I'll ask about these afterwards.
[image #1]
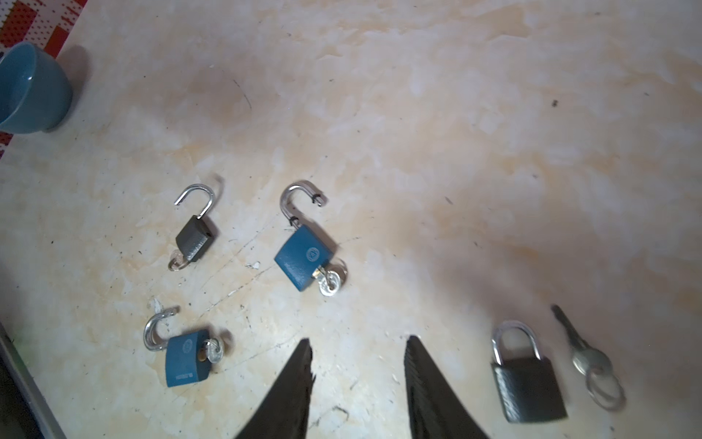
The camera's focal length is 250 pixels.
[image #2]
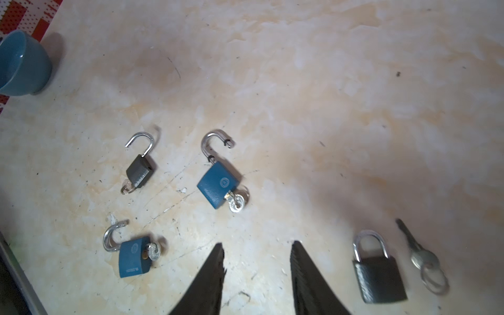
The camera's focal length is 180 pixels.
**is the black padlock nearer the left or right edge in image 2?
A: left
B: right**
B: right

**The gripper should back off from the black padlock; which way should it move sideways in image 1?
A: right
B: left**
B: left

